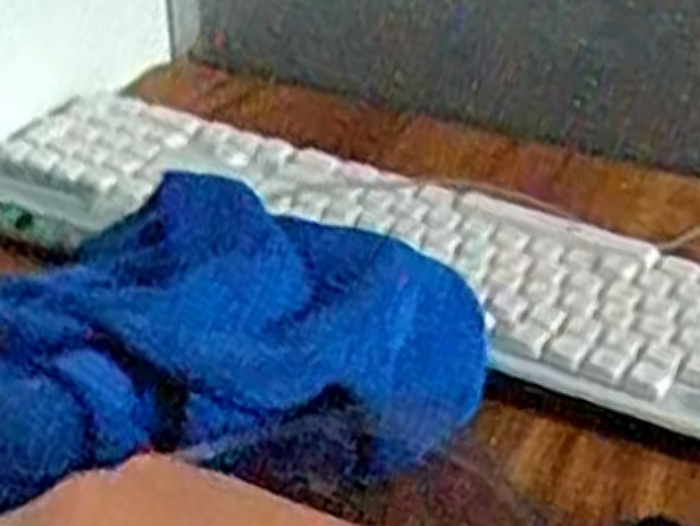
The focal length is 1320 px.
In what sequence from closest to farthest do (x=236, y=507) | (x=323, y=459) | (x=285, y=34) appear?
(x=236, y=507) → (x=323, y=459) → (x=285, y=34)

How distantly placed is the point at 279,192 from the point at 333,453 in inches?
8.08

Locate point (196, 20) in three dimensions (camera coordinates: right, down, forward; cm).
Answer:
(-10.2, -16.1, 89.8)

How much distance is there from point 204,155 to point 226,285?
0.20 metres

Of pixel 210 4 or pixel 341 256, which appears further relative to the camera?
pixel 210 4

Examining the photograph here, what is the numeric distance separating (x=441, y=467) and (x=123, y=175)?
27.4 centimetres

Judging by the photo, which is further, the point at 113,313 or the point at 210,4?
the point at 210,4

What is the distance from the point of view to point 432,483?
21.16 inches

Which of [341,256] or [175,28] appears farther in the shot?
[175,28]

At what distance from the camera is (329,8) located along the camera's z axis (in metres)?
0.81

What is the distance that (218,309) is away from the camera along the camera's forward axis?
21.96 inches

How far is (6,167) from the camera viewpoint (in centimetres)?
71.9

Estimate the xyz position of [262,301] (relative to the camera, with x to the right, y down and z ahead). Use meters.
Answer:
(-0.037, 0.016, 0.562)

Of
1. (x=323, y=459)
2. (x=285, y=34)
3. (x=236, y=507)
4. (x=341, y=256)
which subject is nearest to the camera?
(x=236, y=507)

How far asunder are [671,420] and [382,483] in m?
0.13

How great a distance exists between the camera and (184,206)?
628 mm

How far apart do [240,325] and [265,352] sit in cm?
1.7

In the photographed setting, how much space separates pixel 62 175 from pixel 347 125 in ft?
0.76

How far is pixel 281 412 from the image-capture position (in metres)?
0.53

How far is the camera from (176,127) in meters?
0.77

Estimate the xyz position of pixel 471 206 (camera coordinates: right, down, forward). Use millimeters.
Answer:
(63, -29, 682)

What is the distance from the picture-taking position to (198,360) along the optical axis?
54.1 centimetres

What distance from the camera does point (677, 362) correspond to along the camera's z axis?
1.875ft
